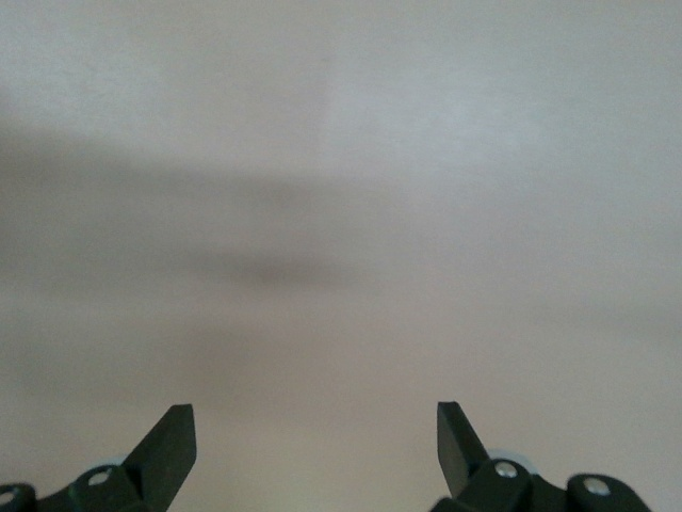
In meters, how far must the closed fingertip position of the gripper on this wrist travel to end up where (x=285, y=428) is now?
0.433

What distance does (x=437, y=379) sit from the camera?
528mm

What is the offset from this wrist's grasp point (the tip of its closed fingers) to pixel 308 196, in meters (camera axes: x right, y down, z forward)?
(-0.030, -0.130, 0.313)

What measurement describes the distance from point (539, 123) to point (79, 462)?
0.745m

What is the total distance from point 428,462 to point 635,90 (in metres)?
0.510

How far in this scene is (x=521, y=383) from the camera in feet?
1.714

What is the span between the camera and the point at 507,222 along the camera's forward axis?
0.473 metres

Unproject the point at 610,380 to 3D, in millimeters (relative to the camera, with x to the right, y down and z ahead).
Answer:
(335, 154, 514)

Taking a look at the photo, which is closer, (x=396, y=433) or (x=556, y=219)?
(x=556, y=219)

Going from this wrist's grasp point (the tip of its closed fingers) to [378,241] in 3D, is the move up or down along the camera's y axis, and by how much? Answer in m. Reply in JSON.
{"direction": "up", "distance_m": 0.079}

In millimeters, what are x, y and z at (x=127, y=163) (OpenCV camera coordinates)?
(-251, -109, 475)

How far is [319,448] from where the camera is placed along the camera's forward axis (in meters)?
0.561

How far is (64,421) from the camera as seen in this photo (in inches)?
22.30

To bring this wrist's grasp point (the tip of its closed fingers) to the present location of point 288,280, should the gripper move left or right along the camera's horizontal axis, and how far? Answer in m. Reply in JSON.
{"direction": "left", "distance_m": 0.057}

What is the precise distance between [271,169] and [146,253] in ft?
0.618

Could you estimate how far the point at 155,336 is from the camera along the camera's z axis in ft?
1.737

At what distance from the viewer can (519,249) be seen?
0.480m

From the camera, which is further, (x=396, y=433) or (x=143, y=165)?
(x=396, y=433)

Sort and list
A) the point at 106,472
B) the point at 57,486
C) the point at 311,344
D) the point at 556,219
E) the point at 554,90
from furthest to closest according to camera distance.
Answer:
1. the point at 57,486
2. the point at 311,344
3. the point at 556,219
4. the point at 554,90
5. the point at 106,472

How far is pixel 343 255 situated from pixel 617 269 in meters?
0.321

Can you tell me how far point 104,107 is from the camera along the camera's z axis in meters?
0.460

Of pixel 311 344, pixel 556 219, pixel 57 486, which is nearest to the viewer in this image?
pixel 556 219

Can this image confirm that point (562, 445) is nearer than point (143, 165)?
No

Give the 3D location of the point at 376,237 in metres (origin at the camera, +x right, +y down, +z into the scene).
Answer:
(0.039, -0.024, 0.486)

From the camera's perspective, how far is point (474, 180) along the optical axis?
0.462m

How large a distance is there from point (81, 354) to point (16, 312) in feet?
0.320

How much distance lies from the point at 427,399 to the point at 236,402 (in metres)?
0.254
